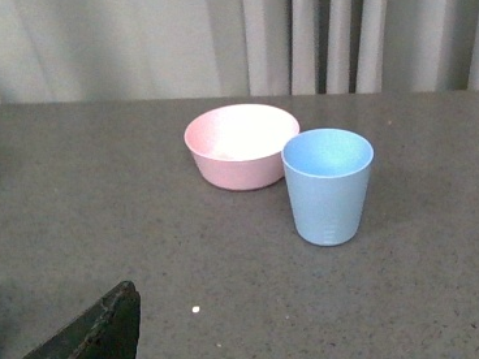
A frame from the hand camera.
Would the cup near x=327, y=161 make it through a 150 millimeters-wide passage? Return JSON. -> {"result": true}
How long is the cup near x=327, y=161 from one end to the other? I need it in millimetres. A rough figure will do. Return JSON. -> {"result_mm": 103}
What is the distance between the camera and the cup near x=327, y=161? I need it in millimetres. A rough figure will do. Return JSON. -> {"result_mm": 469}
